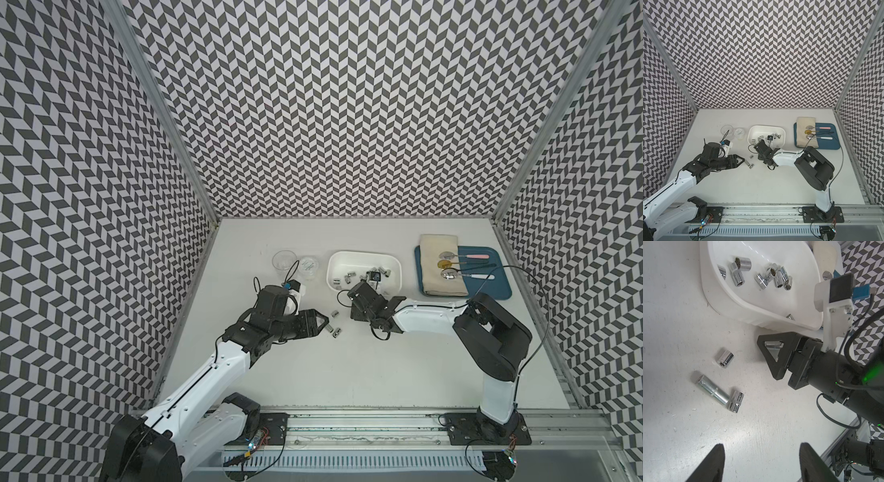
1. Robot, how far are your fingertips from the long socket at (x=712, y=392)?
The long socket at (x=712, y=392) is 0.115 m away.
